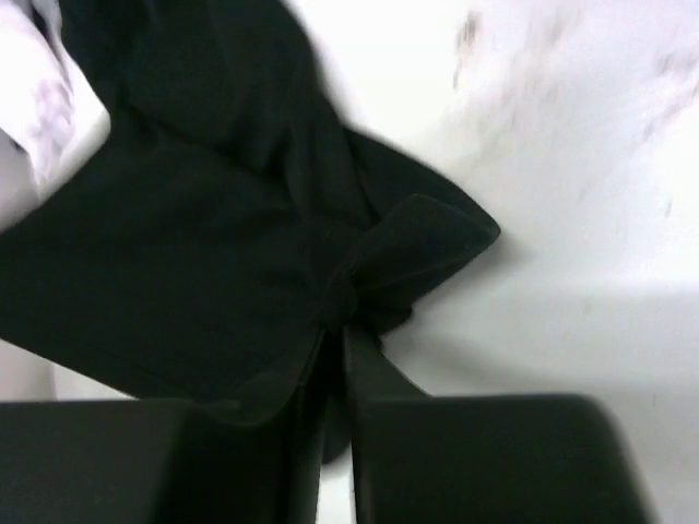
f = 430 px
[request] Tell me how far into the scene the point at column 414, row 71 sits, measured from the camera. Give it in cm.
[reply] Depth: 17.8 cm.
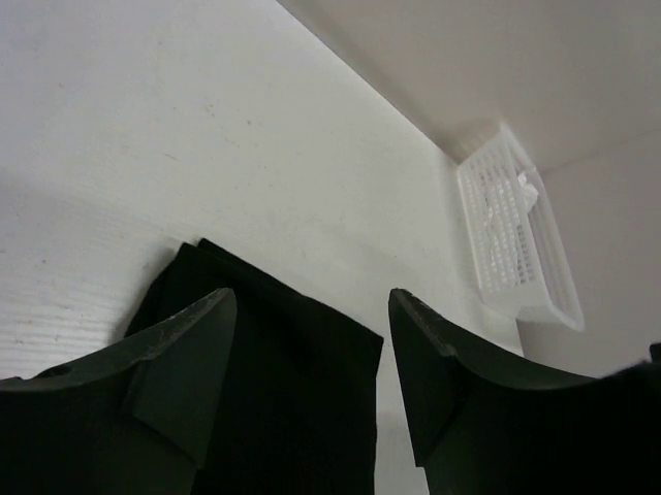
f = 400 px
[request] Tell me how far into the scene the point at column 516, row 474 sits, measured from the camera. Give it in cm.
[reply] Depth: 5.8 cm.
